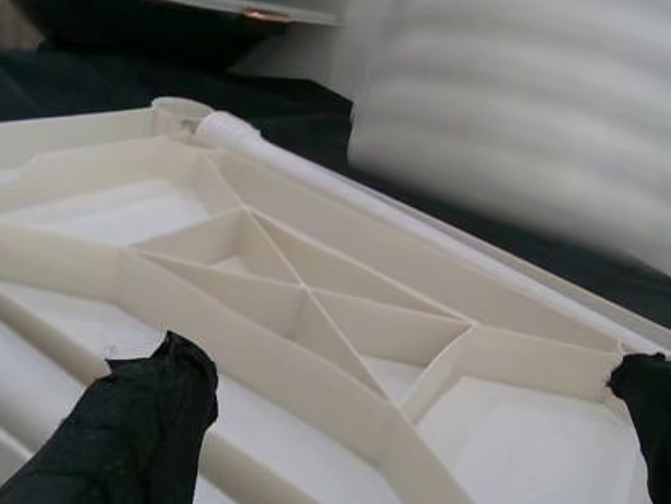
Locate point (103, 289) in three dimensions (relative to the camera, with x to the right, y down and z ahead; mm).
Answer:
(-101, 17, 293)

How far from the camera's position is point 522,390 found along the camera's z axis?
1.038 feet

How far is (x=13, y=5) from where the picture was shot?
0.722 metres

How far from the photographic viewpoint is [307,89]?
33.36 inches

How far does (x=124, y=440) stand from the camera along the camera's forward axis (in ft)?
0.230

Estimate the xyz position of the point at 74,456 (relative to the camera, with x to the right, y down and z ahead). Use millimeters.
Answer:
(-26, 21, 67)

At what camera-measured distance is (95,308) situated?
28.6 centimetres

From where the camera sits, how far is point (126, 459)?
69 millimetres

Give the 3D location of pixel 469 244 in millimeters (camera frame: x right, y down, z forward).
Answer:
(81, -4, 393)

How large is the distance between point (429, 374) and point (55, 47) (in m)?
0.644

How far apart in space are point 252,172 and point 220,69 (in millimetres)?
421

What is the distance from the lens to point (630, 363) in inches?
3.92

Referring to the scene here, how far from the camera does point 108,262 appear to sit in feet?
0.969

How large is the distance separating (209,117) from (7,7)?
1.254 ft

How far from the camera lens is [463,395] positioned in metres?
0.298
